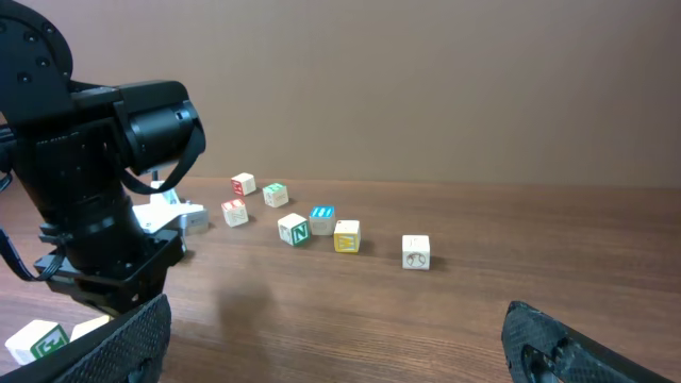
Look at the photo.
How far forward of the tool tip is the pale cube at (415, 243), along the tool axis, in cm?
The pale cube at (415, 243) is 26.5 centimetres ahead.
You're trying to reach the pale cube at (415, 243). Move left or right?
Right for the pale cube at (415, 243).
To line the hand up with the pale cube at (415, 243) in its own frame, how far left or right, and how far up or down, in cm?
Go 8.8 centimetres right and 14.9 centimetres down.
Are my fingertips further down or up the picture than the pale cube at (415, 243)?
The fingertips are further down in the picture.
